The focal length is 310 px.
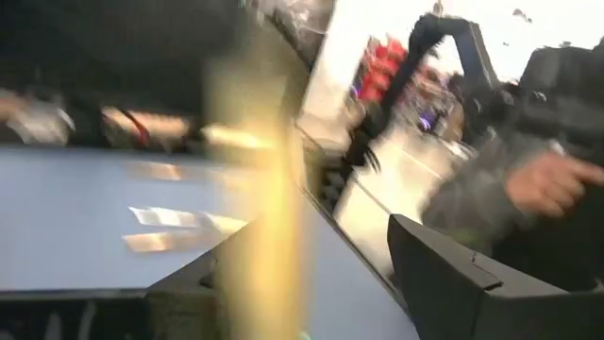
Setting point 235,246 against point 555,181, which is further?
point 555,181

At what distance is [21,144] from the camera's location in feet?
1.465

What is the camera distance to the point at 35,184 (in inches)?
15.36

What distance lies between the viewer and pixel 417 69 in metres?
0.629

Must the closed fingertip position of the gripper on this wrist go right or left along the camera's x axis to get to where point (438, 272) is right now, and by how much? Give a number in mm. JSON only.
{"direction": "right", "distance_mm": 22}

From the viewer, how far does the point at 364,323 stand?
1.188ft

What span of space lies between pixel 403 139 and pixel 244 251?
4490mm

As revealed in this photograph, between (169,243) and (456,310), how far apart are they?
372 millimetres

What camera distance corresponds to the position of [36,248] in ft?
1.012

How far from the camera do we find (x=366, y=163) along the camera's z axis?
817mm

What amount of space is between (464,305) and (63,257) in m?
0.379

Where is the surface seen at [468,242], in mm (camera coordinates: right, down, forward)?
(249, 105, 462)

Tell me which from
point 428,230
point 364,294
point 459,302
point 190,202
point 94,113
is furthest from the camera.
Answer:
point 94,113

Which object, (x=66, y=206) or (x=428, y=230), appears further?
(x=66, y=206)

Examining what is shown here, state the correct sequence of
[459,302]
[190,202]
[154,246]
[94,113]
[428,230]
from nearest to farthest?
[459,302], [428,230], [154,246], [190,202], [94,113]

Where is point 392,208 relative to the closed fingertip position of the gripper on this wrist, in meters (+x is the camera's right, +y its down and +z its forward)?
(0.758, 0.292, 2.579)

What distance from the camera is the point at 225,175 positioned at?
57.3 centimetres

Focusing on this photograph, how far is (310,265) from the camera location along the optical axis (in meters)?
0.424

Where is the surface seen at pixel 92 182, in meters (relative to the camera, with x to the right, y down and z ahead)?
(-0.300, 0.014, 0.429)

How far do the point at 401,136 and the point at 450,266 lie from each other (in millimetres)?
4492

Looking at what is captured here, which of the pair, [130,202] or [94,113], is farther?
[94,113]

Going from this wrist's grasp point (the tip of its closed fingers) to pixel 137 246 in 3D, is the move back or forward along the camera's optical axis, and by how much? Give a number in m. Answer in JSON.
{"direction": "forward", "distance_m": 0.244}

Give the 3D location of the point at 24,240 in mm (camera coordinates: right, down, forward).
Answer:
(-290, 70, 313)

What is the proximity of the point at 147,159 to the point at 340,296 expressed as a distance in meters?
0.396

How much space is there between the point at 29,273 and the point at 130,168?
0.757ft

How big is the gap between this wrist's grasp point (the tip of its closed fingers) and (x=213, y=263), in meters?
0.052

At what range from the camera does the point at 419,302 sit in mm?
83
